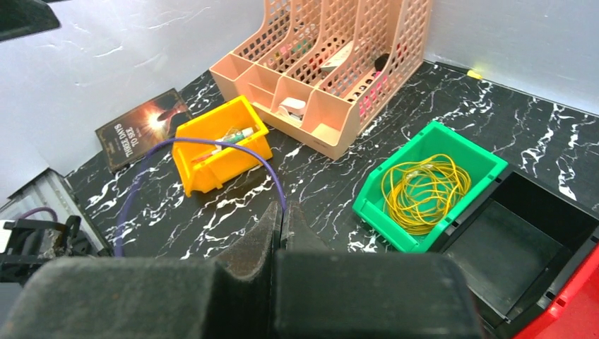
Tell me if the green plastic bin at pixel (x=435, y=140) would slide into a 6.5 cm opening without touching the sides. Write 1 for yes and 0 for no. 0
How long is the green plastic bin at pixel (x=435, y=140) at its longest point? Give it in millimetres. I'd guess 183 mm.
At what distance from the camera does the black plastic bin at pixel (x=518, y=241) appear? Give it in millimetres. Its depth is about 421 mm.
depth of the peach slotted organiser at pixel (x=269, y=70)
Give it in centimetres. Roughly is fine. Its depth is about 60 cm.
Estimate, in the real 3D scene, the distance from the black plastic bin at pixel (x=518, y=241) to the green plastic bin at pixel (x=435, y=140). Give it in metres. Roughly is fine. Close to 0.18 m.
